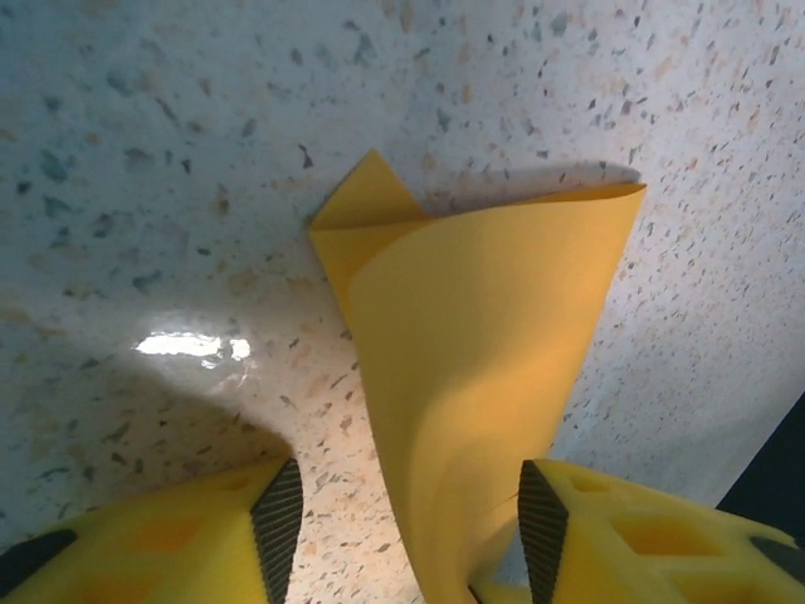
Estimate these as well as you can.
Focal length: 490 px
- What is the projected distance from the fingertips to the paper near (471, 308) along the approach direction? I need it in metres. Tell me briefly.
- Around 0.013 metres forward.
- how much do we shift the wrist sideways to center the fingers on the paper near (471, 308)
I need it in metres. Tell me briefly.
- From here, 0.011 metres right.
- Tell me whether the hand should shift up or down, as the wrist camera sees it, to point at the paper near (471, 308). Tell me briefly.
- Head up to aim at the paper near (471, 308).
